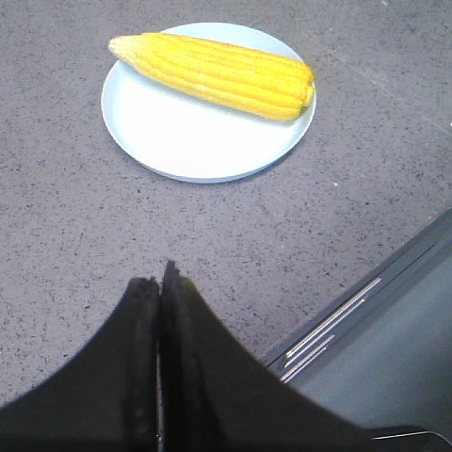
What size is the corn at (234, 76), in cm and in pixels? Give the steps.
Physical size: about 18.6 cm
Edges: (108, 45), (312, 96)
Size in pixels = sqrt((312 - 108)^2 + (96 - 45)^2) = 210 px
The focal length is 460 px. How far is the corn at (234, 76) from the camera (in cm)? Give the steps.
Distance from the camera = focal length * physical size / size in pixels = 460 * 18.6 / 210 = 40.7 cm
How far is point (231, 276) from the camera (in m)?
0.331
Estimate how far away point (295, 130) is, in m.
0.386
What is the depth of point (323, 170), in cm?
37.3
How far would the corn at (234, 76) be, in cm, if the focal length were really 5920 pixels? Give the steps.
Distance from the camera = focal length * physical size / size in pixels = 5920 * 18.6 / 210 = 524.3 cm
